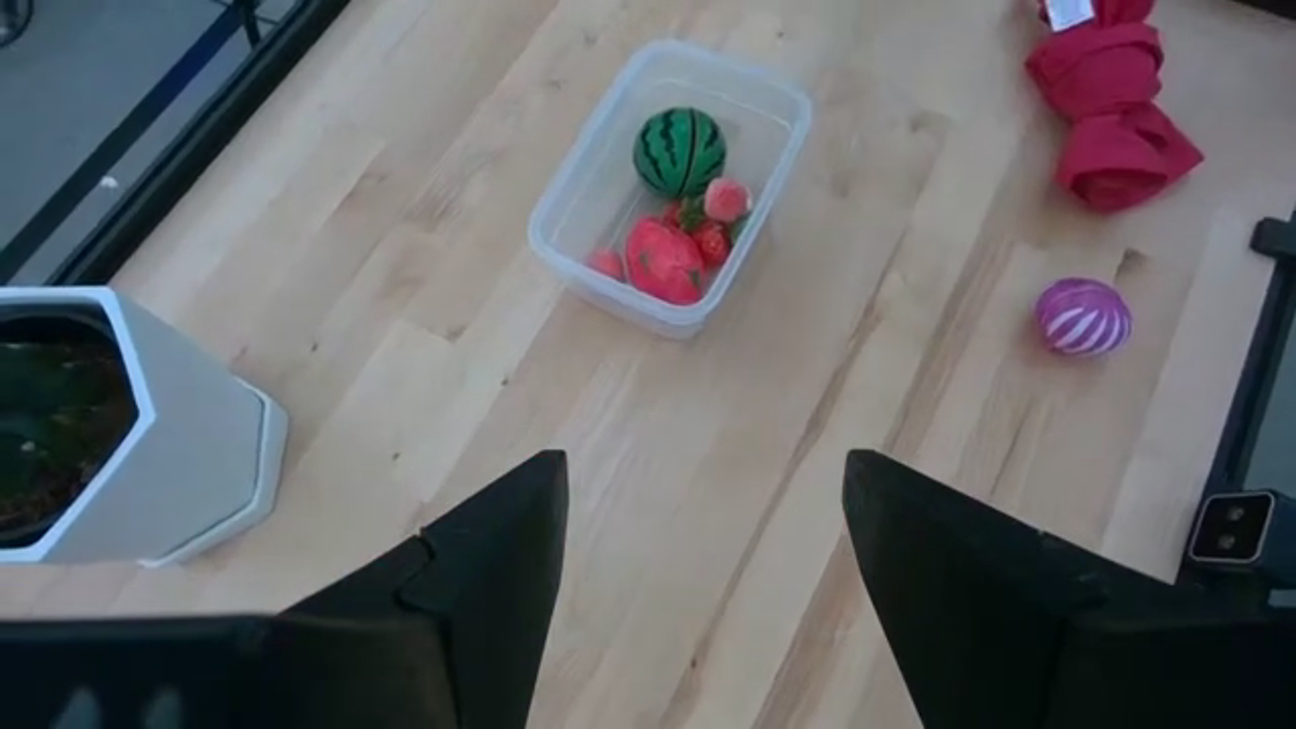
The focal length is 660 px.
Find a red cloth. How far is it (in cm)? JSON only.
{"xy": [1096, 61], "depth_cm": 45.2}
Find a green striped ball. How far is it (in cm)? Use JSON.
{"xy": [681, 140], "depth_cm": 41.9}
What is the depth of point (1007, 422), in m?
0.418
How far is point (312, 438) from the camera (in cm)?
43.0
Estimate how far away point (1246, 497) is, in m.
0.366
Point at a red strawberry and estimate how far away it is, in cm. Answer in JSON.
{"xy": [663, 256], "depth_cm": 40.6}
